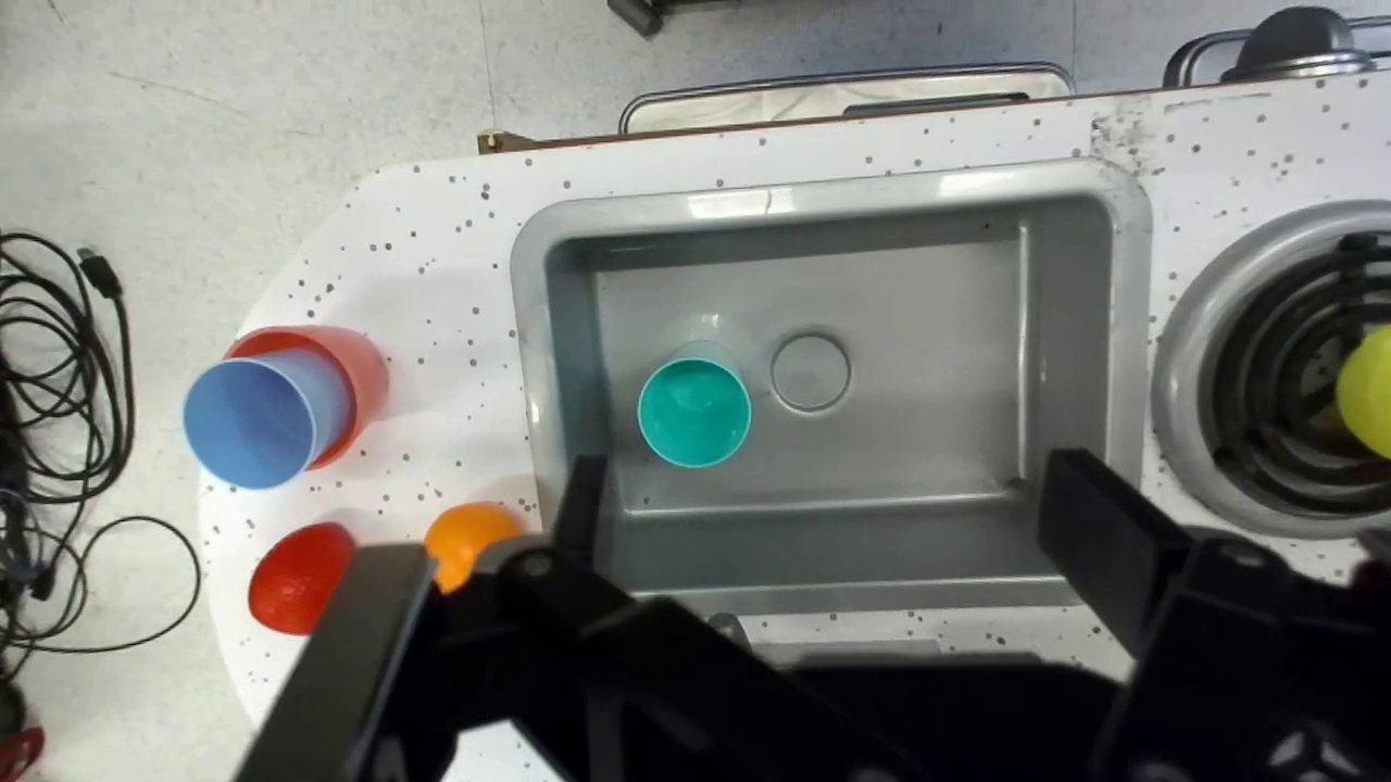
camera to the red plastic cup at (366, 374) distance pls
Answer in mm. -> 322 millimeters.
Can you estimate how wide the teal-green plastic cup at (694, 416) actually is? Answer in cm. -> 4.9 centimeters.
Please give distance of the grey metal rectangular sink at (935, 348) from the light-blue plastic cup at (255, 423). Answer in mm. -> 296 millimeters.
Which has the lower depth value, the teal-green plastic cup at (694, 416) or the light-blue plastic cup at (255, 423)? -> The light-blue plastic cup.
